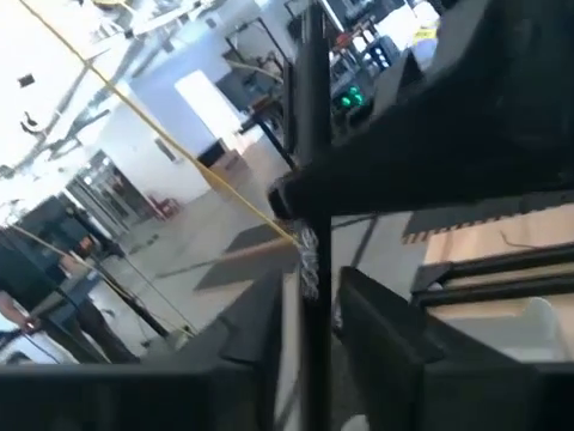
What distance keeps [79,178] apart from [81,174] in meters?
0.063

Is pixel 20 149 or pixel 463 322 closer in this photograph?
pixel 463 322

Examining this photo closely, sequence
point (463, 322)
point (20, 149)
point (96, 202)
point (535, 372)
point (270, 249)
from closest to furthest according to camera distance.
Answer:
point (535, 372) → point (463, 322) → point (270, 249) → point (20, 149) → point (96, 202)

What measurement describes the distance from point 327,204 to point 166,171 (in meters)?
5.169

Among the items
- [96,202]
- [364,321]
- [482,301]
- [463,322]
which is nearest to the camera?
[364,321]

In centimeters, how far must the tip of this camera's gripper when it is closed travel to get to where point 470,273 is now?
57.1

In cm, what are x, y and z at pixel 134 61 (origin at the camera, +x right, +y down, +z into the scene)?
(-183.9, -185.2, 460.8)

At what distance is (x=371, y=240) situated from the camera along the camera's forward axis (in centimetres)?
267.9

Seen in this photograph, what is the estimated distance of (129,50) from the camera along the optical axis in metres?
4.551

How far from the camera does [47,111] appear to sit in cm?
415.6

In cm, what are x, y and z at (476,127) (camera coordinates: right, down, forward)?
(5.2, -2.4, 10.8)

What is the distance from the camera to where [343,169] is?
0.354ft

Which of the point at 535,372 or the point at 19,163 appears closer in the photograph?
the point at 535,372

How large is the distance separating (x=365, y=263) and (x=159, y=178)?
3350mm

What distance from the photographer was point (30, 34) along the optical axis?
12.790 ft

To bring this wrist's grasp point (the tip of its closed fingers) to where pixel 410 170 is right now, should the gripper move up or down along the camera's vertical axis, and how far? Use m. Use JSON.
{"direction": "up", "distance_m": 0.033}

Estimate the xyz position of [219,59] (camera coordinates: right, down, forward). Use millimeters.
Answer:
(-884, -2034, 5028)

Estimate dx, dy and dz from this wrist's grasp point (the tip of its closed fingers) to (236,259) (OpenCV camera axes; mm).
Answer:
(-516, 415, 3737)

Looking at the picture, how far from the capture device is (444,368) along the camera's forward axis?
5.6 centimetres

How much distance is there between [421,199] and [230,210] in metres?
5.151

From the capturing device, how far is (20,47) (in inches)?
151.95

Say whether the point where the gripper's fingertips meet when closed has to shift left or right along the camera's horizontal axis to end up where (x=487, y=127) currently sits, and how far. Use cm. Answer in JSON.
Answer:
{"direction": "right", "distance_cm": 4.8}

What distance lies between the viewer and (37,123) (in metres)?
4.101

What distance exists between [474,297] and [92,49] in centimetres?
493.1

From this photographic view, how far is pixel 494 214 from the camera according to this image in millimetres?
737

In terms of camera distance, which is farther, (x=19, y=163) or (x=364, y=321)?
(x=19, y=163)

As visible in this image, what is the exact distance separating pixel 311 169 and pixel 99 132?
516.4cm
